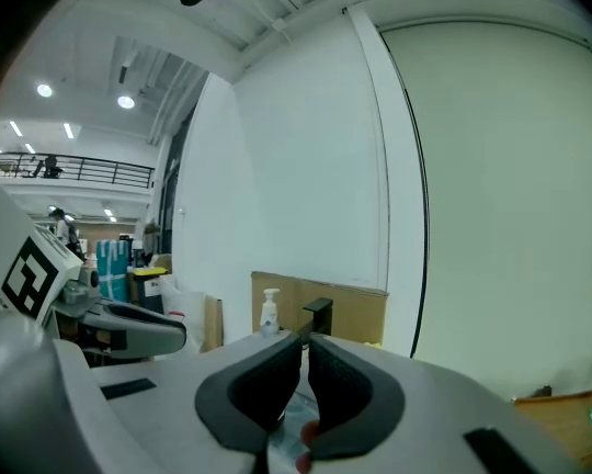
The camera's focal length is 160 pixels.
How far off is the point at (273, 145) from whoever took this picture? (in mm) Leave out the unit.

830

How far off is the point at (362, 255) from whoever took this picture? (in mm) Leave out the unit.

496

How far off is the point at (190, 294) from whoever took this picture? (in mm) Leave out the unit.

1035

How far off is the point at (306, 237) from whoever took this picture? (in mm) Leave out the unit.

637

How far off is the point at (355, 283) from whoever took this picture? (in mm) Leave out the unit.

497

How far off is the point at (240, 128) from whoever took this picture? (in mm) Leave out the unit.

1084

